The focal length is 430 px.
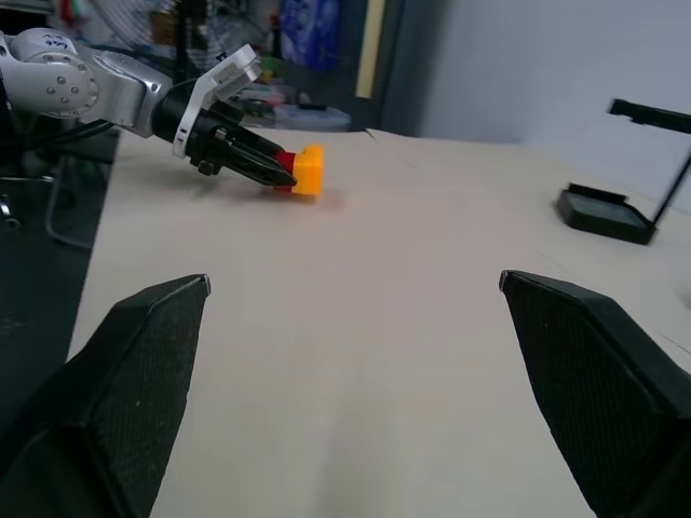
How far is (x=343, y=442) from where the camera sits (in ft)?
0.682

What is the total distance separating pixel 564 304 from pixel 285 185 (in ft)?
1.204

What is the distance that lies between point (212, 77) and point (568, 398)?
0.401m

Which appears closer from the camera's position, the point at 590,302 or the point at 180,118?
the point at 590,302

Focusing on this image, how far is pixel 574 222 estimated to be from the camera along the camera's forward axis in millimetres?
494

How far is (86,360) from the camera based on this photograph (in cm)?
6.1

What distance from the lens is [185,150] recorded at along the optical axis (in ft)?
1.314

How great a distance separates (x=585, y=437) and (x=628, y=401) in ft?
0.042

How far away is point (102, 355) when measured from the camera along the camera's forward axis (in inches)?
2.44

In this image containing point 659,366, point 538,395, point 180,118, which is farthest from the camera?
point 180,118

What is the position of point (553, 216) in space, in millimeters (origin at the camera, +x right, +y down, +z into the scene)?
(268, -53, 531)

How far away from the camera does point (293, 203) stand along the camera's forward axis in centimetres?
44.4

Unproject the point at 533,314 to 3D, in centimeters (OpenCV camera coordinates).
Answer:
(4.0, 1.2, 8.8)

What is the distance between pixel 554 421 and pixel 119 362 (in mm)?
75

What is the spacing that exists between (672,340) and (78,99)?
512mm

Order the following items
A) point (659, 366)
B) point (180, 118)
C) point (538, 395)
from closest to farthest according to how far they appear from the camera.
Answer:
1. point (659, 366)
2. point (538, 395)
3. point (180, 118)

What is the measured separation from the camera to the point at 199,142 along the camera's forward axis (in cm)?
39.6

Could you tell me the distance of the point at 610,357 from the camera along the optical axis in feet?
0.210

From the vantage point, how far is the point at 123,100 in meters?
0.378

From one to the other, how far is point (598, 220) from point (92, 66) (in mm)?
539

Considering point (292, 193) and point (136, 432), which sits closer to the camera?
point (136, 432)

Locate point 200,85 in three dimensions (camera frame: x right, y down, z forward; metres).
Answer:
(-0.129, -0.160, 0.391)

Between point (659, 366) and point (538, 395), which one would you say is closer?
point (659, 366)
